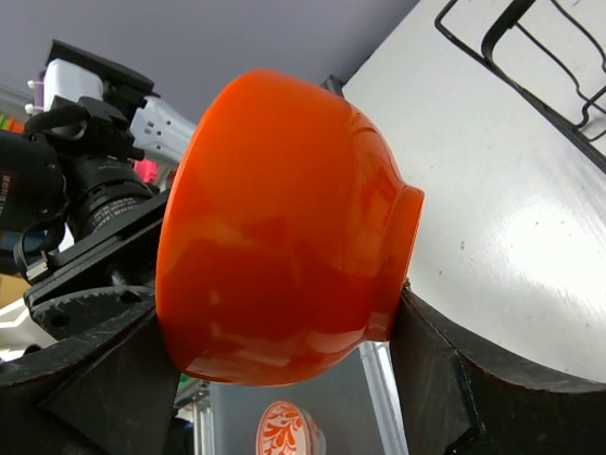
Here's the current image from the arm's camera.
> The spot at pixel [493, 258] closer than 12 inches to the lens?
No.
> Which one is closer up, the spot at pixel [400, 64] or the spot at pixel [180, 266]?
The spot at pixel [180, 266].
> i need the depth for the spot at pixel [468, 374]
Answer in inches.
2.9 inches.
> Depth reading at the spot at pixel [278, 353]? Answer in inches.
4.6 inches.
